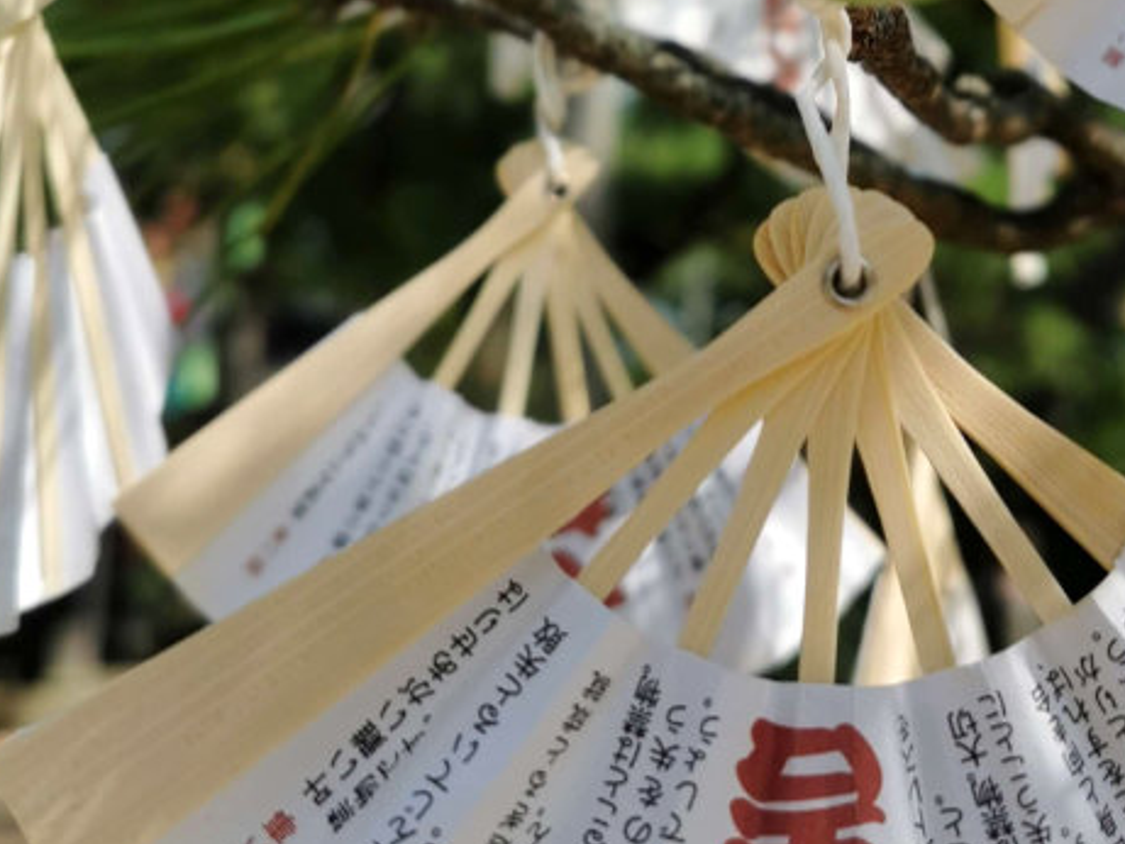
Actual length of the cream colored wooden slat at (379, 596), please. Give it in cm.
10.1
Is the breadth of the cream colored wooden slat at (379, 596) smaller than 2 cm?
yes
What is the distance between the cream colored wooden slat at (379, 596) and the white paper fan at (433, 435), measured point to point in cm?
12.0
